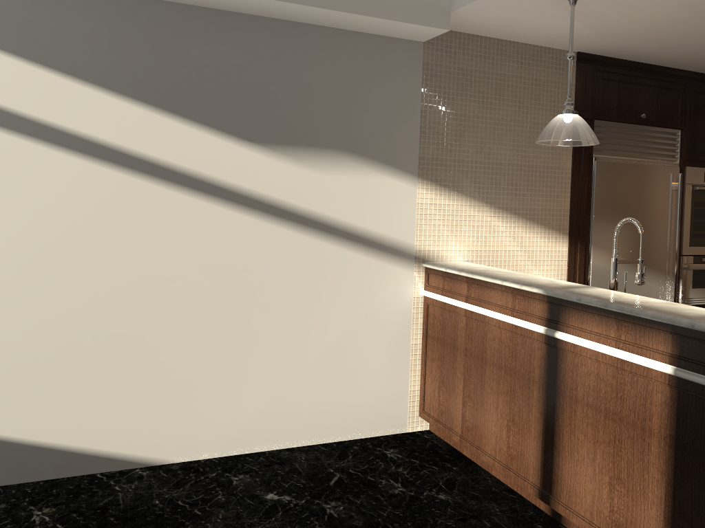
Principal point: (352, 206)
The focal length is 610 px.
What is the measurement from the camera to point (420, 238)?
12.7 feet

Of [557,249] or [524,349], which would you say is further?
[557,249]

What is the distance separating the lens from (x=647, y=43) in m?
4.05

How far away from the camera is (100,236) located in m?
3.13

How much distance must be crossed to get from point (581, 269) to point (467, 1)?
2149mm

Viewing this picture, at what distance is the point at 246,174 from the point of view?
3420 mm

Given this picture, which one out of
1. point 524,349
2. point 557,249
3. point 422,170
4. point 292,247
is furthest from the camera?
point 557,249

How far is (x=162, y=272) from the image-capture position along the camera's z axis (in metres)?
3.26

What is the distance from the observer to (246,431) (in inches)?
136

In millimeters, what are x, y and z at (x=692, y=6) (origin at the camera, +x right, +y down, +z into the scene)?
(1841, -1084, 3287)

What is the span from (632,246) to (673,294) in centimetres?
56

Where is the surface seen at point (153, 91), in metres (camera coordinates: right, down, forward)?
(-1.05, -0.61, 3.21)

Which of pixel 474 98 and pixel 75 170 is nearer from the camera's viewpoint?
pixel 75 170

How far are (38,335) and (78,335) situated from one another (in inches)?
7.2

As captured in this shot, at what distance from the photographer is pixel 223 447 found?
11.2 feet

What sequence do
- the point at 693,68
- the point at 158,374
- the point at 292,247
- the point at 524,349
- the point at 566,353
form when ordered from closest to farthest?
the point at 566,353, the point at 524,349, the point at 158,374, the point at 292,247, the point at 693,68

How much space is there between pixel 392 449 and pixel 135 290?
1749 millimetres

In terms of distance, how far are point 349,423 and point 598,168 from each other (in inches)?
100

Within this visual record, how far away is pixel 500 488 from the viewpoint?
10.4 ft

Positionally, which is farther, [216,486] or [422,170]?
[422,170]

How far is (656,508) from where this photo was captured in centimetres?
229

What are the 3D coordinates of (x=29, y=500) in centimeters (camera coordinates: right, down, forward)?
(-152, 138, 285)

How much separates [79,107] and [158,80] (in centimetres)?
42
